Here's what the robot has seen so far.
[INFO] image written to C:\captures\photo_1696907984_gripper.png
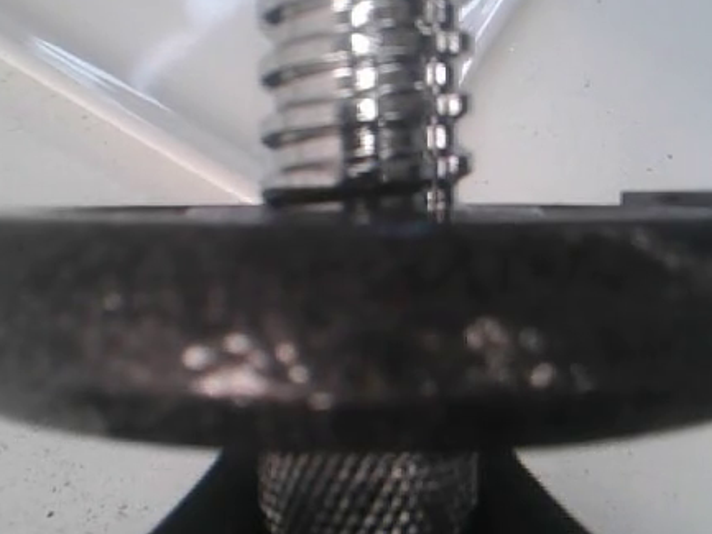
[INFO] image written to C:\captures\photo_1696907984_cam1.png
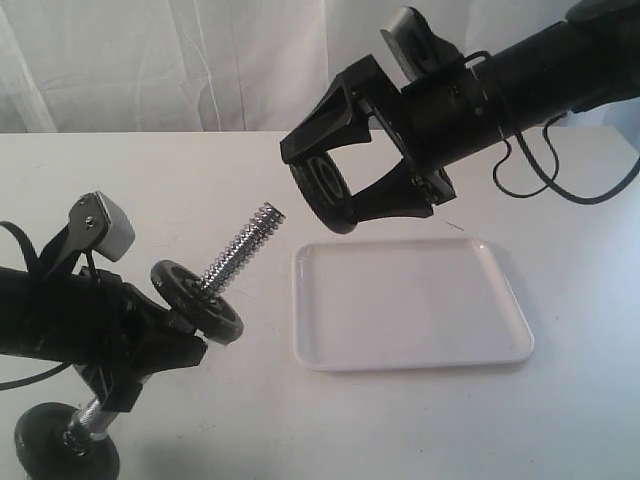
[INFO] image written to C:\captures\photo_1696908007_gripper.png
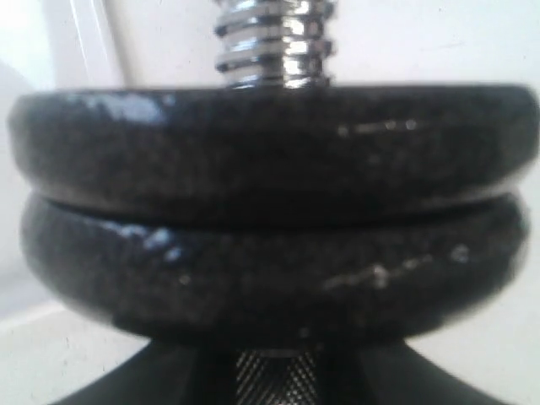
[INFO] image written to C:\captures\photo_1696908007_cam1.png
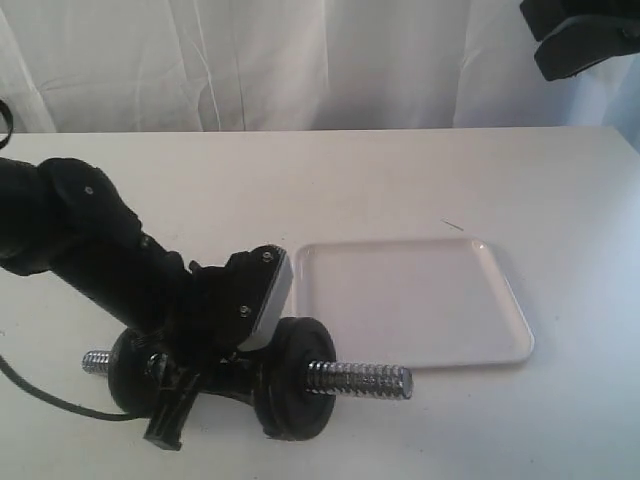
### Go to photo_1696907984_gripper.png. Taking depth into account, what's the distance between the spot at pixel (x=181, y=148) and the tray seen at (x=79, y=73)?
roughly 42 mm

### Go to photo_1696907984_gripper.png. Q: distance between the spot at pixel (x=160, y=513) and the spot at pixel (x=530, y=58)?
Just about 214 mm.

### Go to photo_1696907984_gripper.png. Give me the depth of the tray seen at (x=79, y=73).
That's 258 mm.

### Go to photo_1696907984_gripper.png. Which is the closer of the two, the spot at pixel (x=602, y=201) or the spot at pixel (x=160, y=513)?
The nearer one is the spot at pixel (x=160, y=513).

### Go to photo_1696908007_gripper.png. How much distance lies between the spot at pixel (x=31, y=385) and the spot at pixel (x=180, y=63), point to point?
171 mm

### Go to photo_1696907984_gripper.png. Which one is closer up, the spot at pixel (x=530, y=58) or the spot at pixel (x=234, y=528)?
The spot at pixel (x=234, y=528) sits closer.

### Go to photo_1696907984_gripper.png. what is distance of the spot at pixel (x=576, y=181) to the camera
About 287 mm.

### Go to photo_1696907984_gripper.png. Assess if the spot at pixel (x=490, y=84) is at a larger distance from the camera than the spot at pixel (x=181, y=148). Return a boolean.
True

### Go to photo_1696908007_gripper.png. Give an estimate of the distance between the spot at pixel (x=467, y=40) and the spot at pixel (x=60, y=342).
About 235 mm apart.

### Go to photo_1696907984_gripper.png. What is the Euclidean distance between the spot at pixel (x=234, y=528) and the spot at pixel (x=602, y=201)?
Close to 231 mm.

